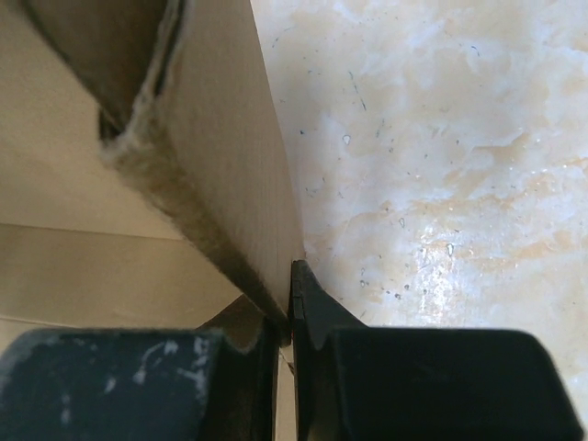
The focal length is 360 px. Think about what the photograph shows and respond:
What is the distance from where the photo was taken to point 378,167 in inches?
8.02

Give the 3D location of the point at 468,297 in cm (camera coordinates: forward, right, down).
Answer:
(19.9, 9.7, 4.1)

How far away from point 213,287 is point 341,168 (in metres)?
0.101

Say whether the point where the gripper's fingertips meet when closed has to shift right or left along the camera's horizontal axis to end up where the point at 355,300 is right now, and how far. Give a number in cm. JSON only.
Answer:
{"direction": "right", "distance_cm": 3.9}

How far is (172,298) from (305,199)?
98 mm

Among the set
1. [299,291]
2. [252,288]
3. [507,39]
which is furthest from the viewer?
[507,39]

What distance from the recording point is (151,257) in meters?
0.221

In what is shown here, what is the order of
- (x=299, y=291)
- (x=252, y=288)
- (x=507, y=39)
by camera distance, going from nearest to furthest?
(x=252, y=288)
(x=299, y=291)
(x=507, y=39)

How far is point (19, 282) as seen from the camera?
227mm

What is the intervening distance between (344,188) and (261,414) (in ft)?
0.514

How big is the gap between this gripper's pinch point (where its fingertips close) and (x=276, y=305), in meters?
0.058

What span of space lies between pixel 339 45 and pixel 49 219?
207 mm

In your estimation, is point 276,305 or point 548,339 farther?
point 548,339

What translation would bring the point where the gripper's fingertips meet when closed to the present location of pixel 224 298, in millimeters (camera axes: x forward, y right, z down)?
(58, -36, 23)

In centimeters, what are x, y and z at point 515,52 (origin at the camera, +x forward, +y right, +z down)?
(19.0, 11.9, -9.1)

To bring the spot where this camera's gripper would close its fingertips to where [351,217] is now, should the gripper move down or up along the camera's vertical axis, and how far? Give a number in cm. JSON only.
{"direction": "up", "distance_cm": 2.4}

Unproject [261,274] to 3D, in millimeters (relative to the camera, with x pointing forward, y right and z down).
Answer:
(83, -8, 12)

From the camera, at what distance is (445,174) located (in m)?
0.198

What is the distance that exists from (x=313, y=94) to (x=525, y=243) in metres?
0.143

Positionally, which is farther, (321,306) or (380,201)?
(380,201)

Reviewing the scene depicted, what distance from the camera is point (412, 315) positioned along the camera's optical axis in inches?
8.03

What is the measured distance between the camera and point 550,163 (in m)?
0.190

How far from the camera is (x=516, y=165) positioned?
0.192 metres

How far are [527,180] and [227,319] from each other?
0.183 metres

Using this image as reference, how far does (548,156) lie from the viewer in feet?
0.622

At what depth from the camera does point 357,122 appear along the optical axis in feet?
0.671

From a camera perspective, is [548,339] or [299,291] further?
[548,339]
